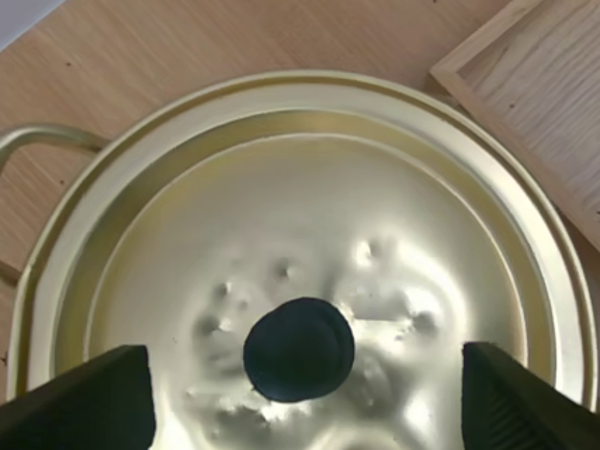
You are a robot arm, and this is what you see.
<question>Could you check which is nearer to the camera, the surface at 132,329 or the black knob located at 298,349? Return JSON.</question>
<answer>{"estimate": "black knob located at 298,349"}</answer>
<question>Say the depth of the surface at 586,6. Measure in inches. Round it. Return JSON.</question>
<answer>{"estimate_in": 9}</answer>
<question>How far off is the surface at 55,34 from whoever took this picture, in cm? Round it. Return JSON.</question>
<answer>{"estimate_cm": 27}</answer>
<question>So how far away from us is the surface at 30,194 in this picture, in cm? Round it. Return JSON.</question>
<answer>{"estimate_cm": 26}</answer>
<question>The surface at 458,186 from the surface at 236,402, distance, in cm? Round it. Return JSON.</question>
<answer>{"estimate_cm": 9}</answer>
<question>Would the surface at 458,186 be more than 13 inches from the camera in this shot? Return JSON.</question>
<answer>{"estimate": false}</answer>
